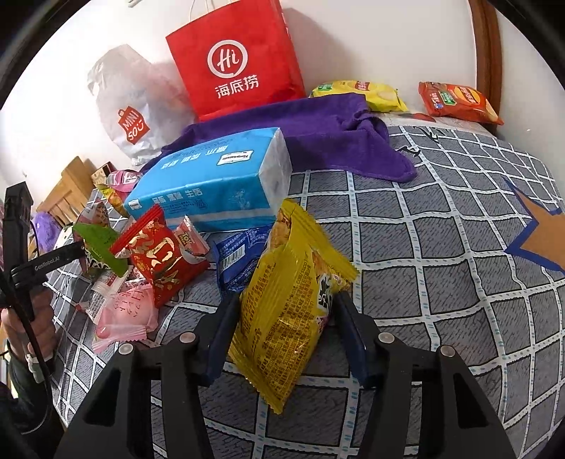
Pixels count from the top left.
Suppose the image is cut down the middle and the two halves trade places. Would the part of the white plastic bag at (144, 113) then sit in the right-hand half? Yes.
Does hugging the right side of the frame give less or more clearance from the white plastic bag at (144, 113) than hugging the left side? More.
